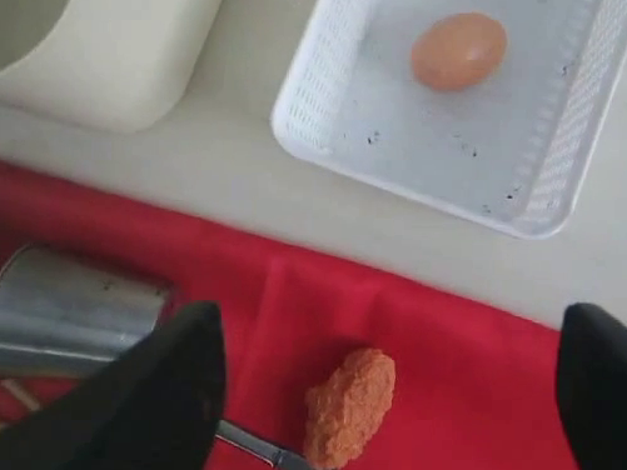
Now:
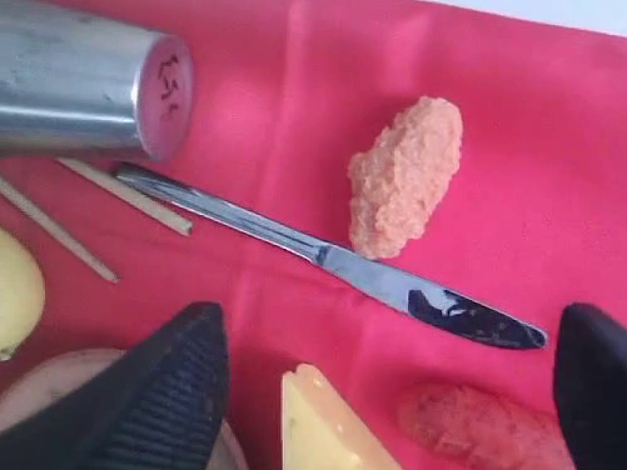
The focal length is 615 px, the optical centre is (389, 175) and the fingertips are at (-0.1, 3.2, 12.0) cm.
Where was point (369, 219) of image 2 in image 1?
[321, 445]
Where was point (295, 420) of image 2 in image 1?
out of view
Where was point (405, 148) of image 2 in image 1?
[352, 393]
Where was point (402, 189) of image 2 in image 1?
[348, 425]
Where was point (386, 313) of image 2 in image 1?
out of view
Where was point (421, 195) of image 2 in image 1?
[362, 428]
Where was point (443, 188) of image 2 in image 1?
[378, 422]
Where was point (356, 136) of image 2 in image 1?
[313, 373]
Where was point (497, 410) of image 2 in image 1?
out of view
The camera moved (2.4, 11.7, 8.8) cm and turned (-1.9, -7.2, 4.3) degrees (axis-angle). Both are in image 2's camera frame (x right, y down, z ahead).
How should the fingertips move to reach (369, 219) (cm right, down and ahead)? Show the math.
In image 1: (321, 445)
Lens distortion: small
Corrected for the turn = (321, 445) rotated by (1.9, 7.2, -4.3) degrees = (418, 421)
Parallax in y = 421 - 219 = 202 px
Pixels from centre = 421 - 175 = 246 px
Depth = (focal length * move down - pixels from centre * move ahead) / parallax = (615 * 11.7 - 246 * 8.8) / 202 = (7195.5 - 2164.8) / 202 = 5030.7 / 202 = 24.9 cm
Right of the camera = (x - centre x) * depth / focal length = (369 - 389) * 24.9 / 615 = -0.8 cm
Down from the camera = (y - centre y) * depth / focal length = (219 - 175) * 24.9 / 615 = 1.8 cm
Offset = (right, down, depth) - fingertips = (-0.8, 1.8, 24.9) - (-0.1, 3.2, 12.0) = (-0.7, -1.4, 12.9) cm
Between the fingers? no
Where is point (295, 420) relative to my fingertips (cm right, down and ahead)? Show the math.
In image 1: out of view, so can't triangulate
Depth by eye ≈ 23.7 cm
Right of the camera = (x - centre x) * depth / focal length = (295 - 389) * 23.7 / 615 = -3.6 cm
Down from the camera = (y - centre y) * depth / focal length = (420 - 175) * 23.7 / 615 = 9.4 cm
Offset = (right, down, depth) - fingertips = (-3.6, 9.4, 23.7) - (-0.1, 3.2, 12.0) = (-3.5, 6.2, 11.7) cm
Between the fingers? no
